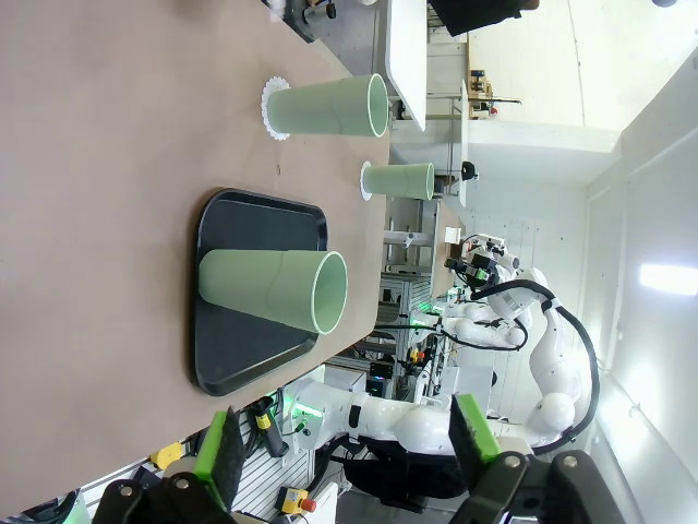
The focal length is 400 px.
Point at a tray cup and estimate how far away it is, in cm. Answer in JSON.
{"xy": [273, 288], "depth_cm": 38.4}
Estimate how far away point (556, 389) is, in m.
0.867
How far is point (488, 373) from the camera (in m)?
2.483
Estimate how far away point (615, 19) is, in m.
3.137
